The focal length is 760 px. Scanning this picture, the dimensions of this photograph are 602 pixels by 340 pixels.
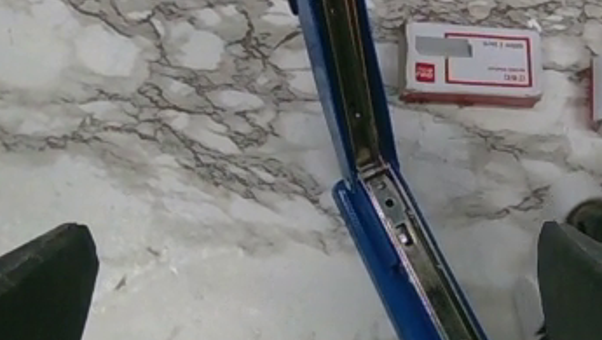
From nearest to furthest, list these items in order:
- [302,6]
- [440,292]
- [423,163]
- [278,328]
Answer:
[302,6]
[440,292]
[278,328]
[423,163]

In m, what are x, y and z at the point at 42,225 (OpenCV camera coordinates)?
(-0.115, 0.025, 0.348)

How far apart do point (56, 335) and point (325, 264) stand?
22.5cm

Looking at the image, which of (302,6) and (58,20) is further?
(58,20)

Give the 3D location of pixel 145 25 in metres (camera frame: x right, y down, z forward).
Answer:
(-0.076, -0.071, 0.374)

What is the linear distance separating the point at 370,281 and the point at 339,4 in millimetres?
133

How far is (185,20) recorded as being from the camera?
14.81 inches

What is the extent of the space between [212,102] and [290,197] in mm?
60

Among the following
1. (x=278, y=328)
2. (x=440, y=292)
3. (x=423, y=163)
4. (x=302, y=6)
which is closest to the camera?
(x=302, y=6)

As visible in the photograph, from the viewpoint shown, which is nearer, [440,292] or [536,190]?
[440,292]

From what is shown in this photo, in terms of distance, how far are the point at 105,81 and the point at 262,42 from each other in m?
0.077

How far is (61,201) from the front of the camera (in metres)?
0.351

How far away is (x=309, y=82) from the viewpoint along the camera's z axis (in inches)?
14.62

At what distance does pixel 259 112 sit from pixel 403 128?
0.071 m

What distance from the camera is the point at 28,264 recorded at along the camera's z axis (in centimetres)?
12.2

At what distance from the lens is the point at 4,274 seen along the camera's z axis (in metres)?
0.116

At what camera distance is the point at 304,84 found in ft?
1.218

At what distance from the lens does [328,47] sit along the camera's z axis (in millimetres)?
291

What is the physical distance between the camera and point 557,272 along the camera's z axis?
13.3cm

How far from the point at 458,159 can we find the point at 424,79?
43mm

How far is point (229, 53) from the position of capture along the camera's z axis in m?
0.373

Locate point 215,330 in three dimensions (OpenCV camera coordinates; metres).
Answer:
(-0.037, 0.071, 0.341)

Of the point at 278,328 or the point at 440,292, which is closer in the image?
the point at 440,292
